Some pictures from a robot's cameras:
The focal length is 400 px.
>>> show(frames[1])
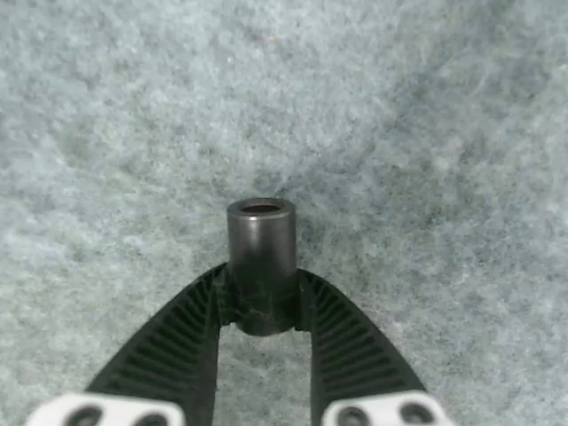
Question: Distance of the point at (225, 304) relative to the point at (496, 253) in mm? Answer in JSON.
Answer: {"answer_mm": 89}

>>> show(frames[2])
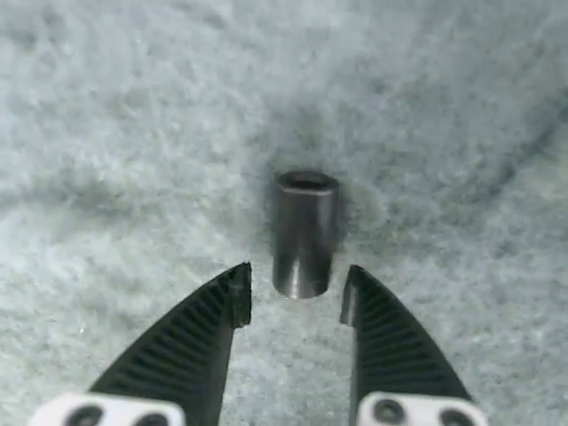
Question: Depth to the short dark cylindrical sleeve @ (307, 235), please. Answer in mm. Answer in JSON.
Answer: {"answer_mm": 109}

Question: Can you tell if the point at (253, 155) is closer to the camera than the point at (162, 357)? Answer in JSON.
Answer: {"answer": false}

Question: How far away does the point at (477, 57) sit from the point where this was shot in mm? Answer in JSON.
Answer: {"answer_mm": 105}

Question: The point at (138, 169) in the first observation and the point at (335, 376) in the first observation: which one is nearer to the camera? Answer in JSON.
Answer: {"answer": "point at (335, 376) in the first observation"}

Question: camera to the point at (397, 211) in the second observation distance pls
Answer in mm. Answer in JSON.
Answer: {"answer_mm": 123}

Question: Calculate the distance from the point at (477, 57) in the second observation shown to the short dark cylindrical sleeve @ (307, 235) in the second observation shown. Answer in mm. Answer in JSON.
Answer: {"answer_mm": 65}

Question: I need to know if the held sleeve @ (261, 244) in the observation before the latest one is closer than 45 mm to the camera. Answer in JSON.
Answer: {"answer": false}

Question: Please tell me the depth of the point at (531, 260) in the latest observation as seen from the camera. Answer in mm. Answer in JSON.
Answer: {"answer_mm": 127}

